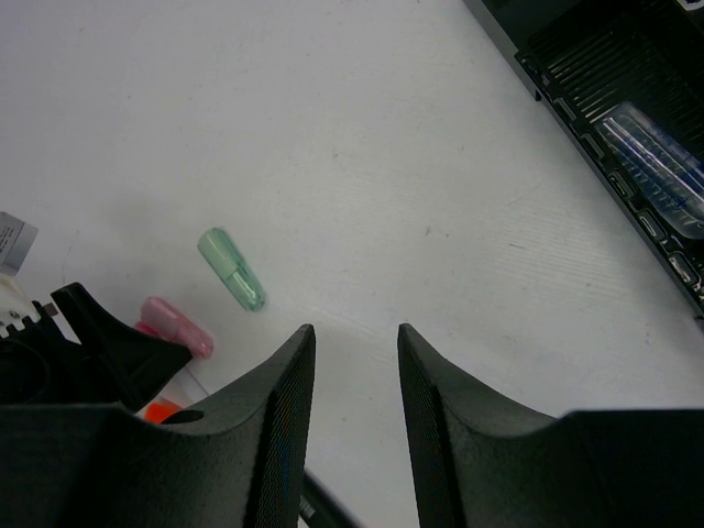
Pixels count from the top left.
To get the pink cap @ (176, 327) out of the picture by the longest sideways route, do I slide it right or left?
Right
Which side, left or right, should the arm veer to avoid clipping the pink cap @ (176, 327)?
Right
